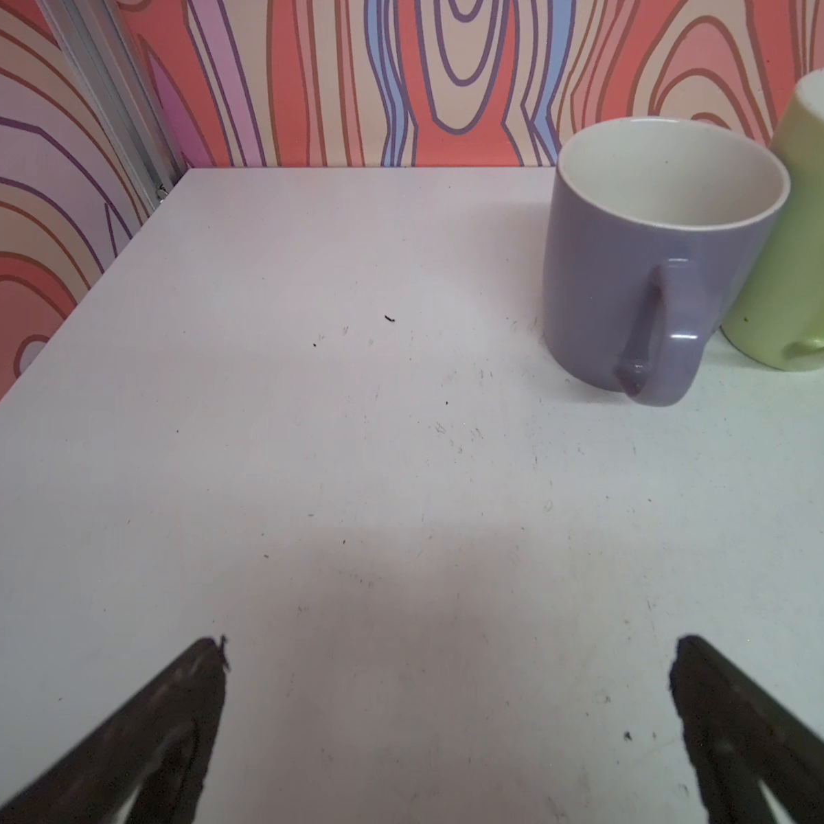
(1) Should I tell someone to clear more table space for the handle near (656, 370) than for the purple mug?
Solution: no
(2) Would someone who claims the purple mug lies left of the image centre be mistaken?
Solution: yes
